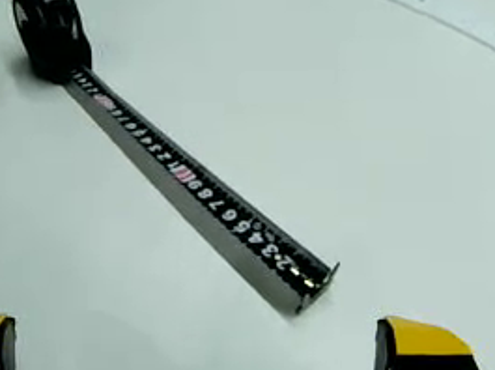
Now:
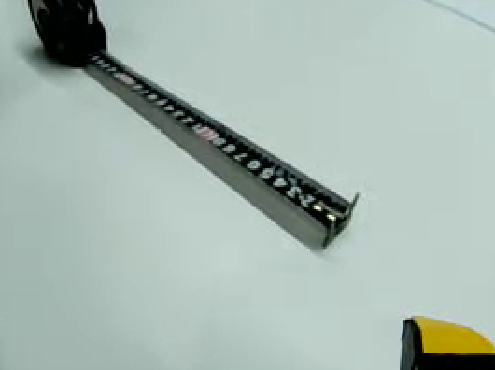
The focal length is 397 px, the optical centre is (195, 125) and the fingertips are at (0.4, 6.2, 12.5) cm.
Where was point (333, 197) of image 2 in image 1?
[312, 260]
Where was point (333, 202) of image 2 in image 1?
[312, 266]
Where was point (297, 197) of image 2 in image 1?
[273, 257]
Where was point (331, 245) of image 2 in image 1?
[305, 313]
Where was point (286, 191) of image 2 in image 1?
[262, 249]
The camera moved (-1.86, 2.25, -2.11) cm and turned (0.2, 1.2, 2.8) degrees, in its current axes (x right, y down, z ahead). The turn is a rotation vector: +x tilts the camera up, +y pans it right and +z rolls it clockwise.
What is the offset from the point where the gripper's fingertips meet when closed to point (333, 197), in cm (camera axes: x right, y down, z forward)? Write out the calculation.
Same point in image 1: (312, 260)
Lens distortion: too large to triangulate
Depth by eye ≈ 19.4 cm
Right of the camera ≈ 7.1 cm
Down from the camera ≈ 3.7 cm
From the fingertips = (right, down, depth) - fingertips = (7.1, 3.7, 19.4) - (0.4, 6.2, 12.5) = (6.7, -2.5, 6.9) cm
Would closing now pinch that exact spot? no
